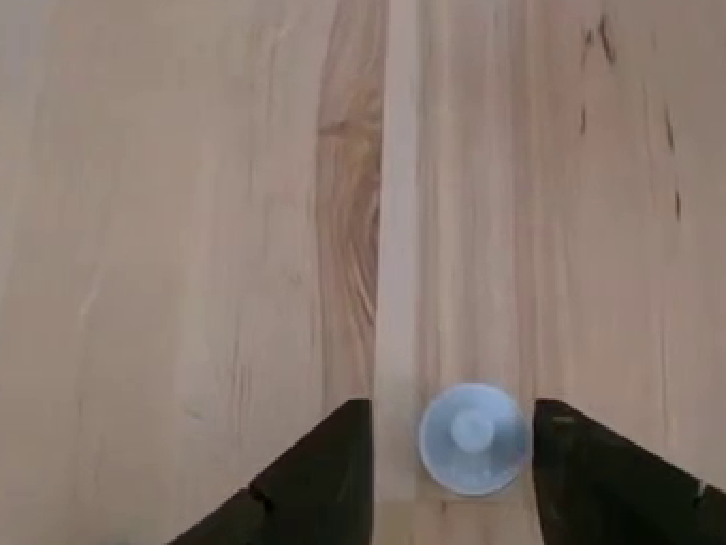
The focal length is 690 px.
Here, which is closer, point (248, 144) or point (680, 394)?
point (680, 394)

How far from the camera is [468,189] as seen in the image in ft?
0.505

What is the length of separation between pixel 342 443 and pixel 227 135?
3.98 inches

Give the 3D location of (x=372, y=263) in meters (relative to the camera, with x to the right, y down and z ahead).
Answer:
(0.002, -0.002, 0.153)

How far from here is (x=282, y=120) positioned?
0.166 metres

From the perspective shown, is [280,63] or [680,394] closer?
[680,394]

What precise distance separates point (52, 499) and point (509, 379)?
0.331 ft

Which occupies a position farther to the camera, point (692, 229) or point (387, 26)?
point (387, 26)

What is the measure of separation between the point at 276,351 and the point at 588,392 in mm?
66

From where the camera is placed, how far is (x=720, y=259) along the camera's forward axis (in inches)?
5.55

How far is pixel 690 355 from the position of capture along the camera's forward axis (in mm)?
137

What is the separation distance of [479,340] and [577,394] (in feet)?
0.074

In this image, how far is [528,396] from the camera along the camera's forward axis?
0.458ft

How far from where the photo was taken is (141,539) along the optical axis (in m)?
0.144

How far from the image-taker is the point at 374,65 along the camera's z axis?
0.166m

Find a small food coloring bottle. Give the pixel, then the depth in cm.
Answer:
(468, 441), 10.1 cm

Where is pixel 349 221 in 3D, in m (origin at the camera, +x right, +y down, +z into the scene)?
(-0.003, -0.011, 0.156)

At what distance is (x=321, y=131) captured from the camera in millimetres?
164
